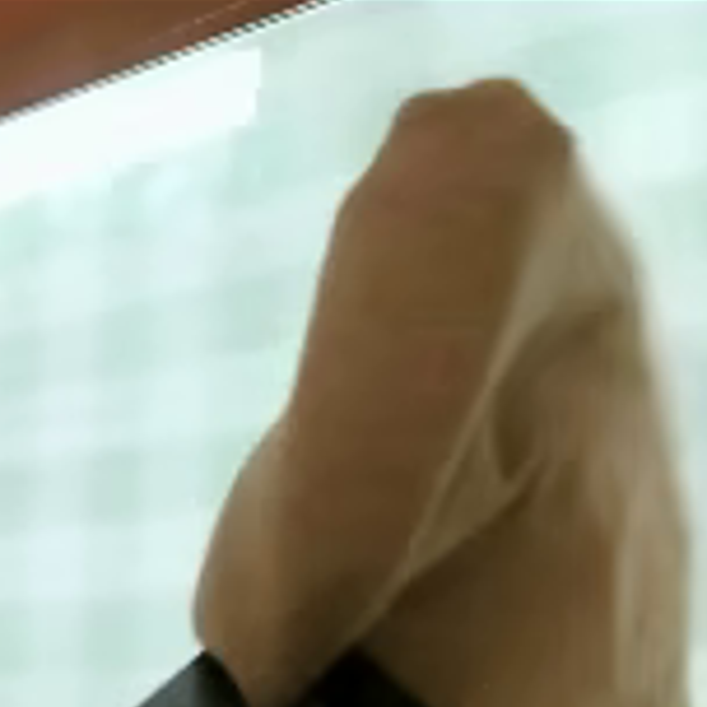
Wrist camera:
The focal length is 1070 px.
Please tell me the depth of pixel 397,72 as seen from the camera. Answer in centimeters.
52.9 cm

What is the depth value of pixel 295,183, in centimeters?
54.1 cm

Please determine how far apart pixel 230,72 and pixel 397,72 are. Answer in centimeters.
9.9 cm

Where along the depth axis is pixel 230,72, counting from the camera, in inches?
22.7 in

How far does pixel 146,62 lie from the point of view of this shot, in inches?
23.8 in

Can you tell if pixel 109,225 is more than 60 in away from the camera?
No

